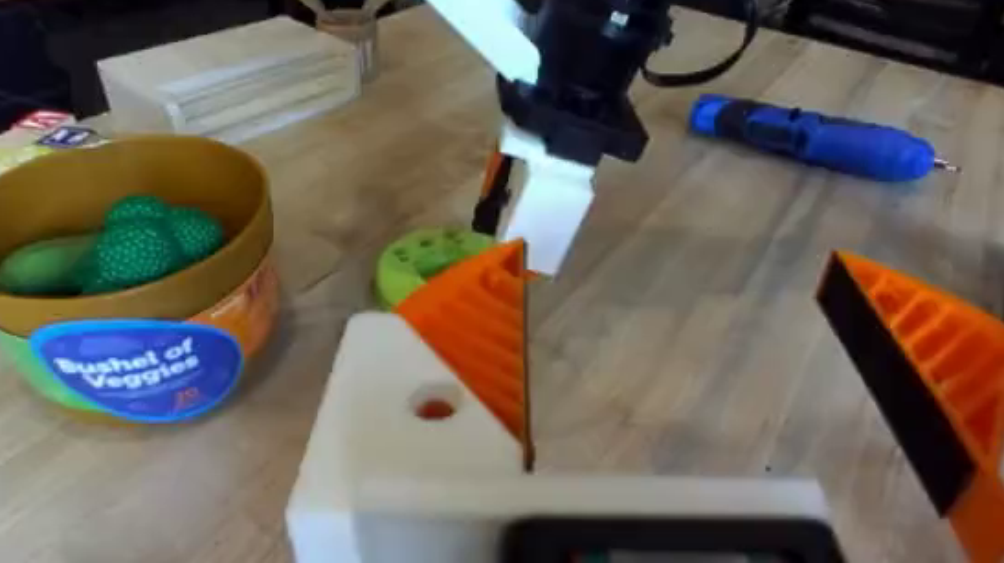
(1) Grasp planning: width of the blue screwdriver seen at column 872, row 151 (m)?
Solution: Best guess: 0.043 metres.
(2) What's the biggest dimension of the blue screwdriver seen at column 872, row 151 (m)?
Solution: I make the blue screwdriver seen at column 872, row 151 about 0.253 metres.
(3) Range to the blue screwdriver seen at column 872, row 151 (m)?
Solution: Estimated at 0.567 metres.
